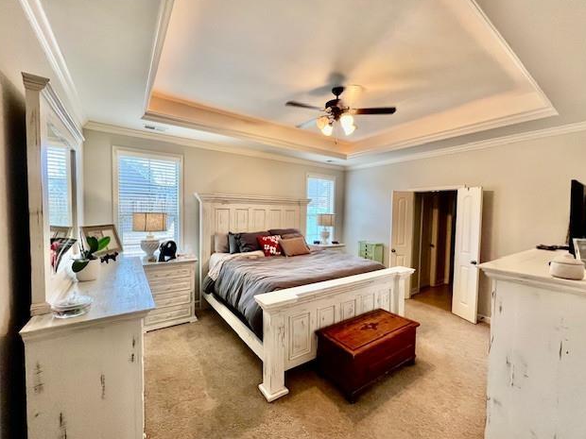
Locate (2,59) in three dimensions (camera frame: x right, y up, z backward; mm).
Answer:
(-1238, 685, -1088)

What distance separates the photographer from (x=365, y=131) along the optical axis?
4.21 m

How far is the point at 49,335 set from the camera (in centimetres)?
107

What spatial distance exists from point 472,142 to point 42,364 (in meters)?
4.75

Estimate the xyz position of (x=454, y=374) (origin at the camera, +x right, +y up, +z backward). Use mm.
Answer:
(1496, -1439, -2349)

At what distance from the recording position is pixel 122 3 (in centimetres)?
138

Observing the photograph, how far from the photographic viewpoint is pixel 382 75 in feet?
8.07

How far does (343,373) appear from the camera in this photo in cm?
202

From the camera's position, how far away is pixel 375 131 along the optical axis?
4209mm

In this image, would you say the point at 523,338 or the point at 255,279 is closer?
the point at 523,338

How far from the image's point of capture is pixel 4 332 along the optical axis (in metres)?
1.08

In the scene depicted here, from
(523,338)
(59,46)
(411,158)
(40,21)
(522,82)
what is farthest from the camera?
(411,158)

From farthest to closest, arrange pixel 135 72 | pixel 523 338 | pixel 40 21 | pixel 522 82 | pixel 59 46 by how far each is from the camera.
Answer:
pixel 522 82 > pixel 135 72 > pixel 59 46 > pixel 40 21 > pixel 523 338

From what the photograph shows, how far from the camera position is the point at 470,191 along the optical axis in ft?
11.8

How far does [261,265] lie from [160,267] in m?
1.26

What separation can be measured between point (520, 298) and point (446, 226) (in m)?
5.08

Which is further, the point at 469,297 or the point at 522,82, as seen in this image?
the point at 469,297

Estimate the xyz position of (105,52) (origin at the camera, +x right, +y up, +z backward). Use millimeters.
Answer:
(-1321, 1178, -1795)

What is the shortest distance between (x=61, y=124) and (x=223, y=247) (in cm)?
248

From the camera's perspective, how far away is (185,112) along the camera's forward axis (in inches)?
127

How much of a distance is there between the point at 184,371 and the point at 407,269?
257 centimetres

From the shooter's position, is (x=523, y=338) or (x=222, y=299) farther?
(x=222, y=299)

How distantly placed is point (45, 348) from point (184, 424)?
116 cm
